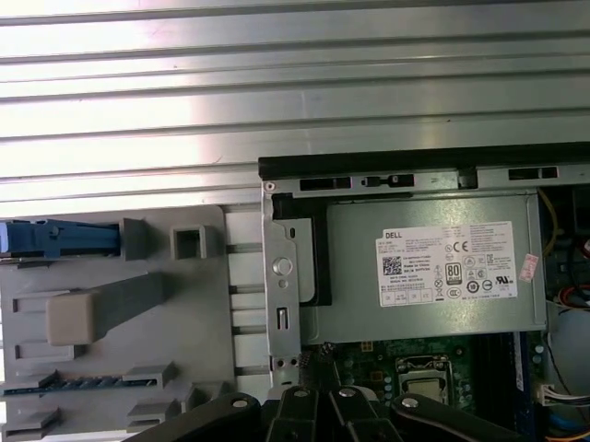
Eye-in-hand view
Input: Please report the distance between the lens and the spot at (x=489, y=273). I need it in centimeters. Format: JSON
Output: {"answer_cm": 20.1}
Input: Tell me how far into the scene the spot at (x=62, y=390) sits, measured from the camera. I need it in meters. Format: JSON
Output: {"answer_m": 0.328}
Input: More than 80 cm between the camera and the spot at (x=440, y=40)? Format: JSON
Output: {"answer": false}
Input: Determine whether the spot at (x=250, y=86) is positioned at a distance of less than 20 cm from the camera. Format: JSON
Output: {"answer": false}
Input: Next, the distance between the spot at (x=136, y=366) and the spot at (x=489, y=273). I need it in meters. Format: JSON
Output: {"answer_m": 0.315}
